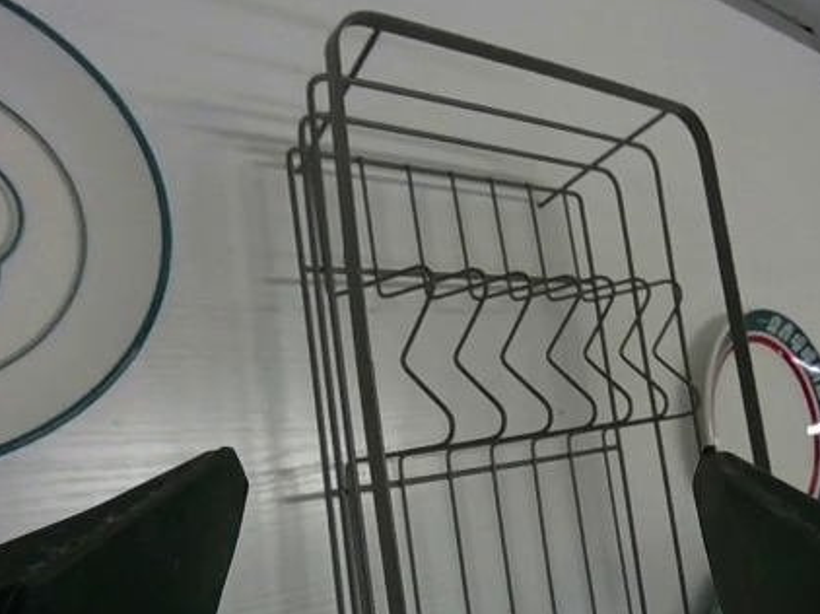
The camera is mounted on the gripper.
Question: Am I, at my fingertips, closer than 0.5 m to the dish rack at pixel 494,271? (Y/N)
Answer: Y

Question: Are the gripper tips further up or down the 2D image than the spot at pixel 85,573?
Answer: up

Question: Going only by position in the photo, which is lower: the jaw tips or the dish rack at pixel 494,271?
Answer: the jaw tips

